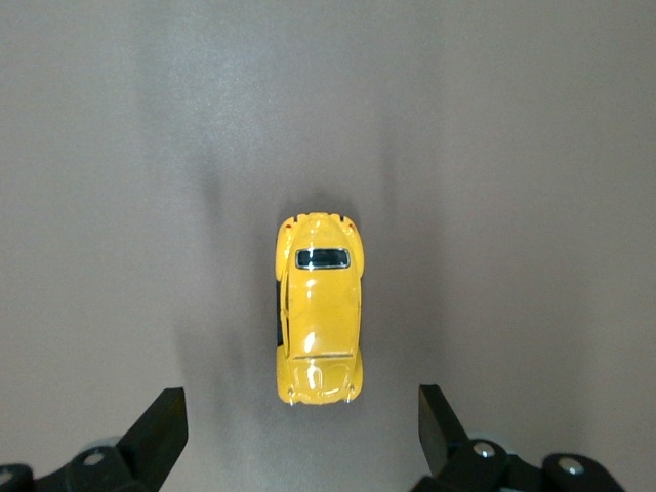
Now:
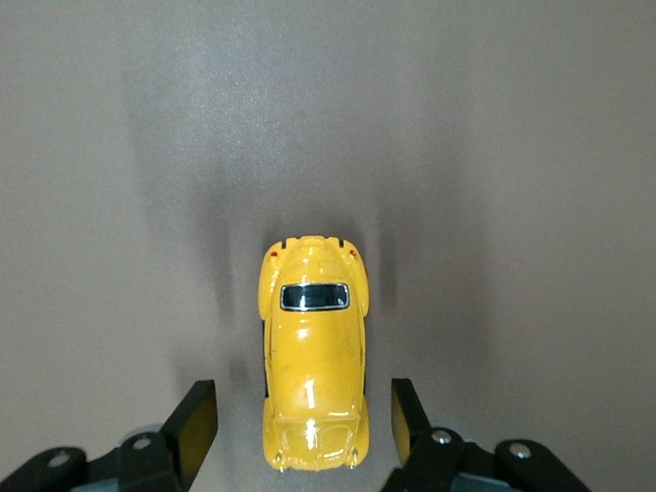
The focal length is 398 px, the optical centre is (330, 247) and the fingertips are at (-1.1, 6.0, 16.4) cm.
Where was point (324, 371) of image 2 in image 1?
[329, 318]
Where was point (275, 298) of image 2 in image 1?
[290, 260]
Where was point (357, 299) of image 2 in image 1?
[355, 263]
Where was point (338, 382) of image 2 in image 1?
[340, 328]
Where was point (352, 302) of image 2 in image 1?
[351, 264]
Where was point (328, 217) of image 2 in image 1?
[330, 199]
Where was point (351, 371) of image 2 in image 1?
[350, 319]
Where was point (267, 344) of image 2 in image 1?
[283, 298]
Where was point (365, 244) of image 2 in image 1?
[360, 221]
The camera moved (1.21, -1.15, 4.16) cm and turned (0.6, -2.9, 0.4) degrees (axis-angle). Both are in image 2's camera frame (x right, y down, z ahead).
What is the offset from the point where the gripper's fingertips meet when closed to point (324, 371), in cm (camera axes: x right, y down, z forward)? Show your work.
Match in image 1: (329, 318)
Lens distortion: small
Without the rotation = (329, 318) rotated by (-0.6, 2.9, -0.4) degrees = (350, 322)
Parallax in y = 322 - 371 = -49 px
Pixels from centre = 322 - 247 = 75 px
Depth = (focal length · move down - pixels from centre · move ahead) / parallax = (398 · (-1.15) - 75 · 4.16) / (-49) = (-457.7 - 312) / (-49) = -769.7 / (-49) = 15.7 cm
Right of the camera = (x - centre x) · depth / focal length = (324 - 330) · 15.7 / 398 = -0.2 cm
Down from the camera = (y - centre y) · depth / focal length = (371 - 247) · 15.7 / 398 = 4.9 cm
From the fingertips = (right, down, depth) - fingertips = (-0.2, 4.9, 15.7) - (-1.1, 6.0, 16.4) = (0.9, -1.1, -0.7) cm
Between the fingers? maybe
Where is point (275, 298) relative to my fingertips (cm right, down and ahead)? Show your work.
Match in image 1: (290, 260)
Lens distortion: small
Without the rotation = (290, 260) rotated by (-0.6, 2.9, -0.4) degrees = (310, 264)
Parallax in x = 310 - 275 = 35 px
Pixels from centre = 310 - 330 = -20 px
Depth = (focal length · move right - pixels from centre · move ahead) / parallax = (398 · 1.21 - (-20) · 4.16) / 35 = (481.58 - (-83.2)) / 35 = 564.78 / 35 = 16.1 cm
Right of the camera = (x - centre x) · depth / focal length = (275 - 330) · 16.1 / 398 = -2.2 cm
Down from the camera = (y - centre y) · depth / focal length = (298 - 247) · 16.1 / 398 = 2.1 cm
From the fingertips = (right, down, depth) - fingertips = (-2.2, 2.1, 16.1) - (-1.1, 6.0, 16.4) = (-1.1, -3.9, -0.3) cm
Between the fingers? no
